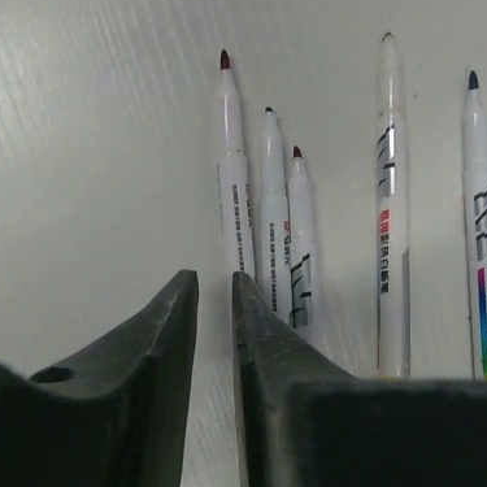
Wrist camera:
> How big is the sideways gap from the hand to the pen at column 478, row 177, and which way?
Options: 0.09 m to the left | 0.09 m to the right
0.09 m to the right
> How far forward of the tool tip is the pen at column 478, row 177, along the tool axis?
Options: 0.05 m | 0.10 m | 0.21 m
0.05 m
